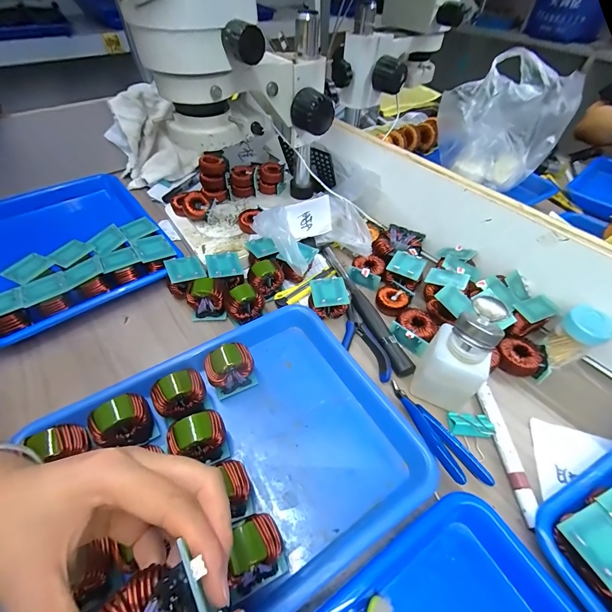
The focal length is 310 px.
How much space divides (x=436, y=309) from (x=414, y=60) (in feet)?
1.629

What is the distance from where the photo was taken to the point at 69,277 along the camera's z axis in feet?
1.292

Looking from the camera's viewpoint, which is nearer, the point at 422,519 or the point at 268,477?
the point at 422,519

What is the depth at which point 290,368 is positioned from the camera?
0.368 meters

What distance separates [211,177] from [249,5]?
26.5cm

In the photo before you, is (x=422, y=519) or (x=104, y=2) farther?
(x=104, y=2)

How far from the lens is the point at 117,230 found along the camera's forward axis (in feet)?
1.459

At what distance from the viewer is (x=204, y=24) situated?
0.942ft

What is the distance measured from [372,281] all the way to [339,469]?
10.05 inches

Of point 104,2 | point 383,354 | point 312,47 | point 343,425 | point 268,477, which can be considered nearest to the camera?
point 268,477

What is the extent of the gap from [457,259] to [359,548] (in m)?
0.362

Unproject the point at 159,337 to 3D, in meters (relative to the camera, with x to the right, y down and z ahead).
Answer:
(-0.192, 0.041, 0.402)

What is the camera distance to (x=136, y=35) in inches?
12.28

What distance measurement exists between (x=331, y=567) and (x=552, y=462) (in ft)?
0.816

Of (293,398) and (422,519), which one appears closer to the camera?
(422,519)

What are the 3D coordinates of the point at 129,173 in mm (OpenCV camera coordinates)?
(-362, -272, 629)

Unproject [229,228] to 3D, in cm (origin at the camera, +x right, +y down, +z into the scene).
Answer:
(-12.7, -12.8, 50.5)

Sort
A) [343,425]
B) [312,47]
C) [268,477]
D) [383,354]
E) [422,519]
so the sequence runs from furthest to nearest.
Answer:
[312,47] > [383,354] > [343,425] > [268,477] > [422,519]

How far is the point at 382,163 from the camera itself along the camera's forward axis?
0.516 m

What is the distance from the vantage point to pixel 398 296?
0.430m

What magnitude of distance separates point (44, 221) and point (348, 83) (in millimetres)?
615

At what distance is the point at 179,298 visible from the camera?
43.2 cm

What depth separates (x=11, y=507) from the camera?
13.7 cm
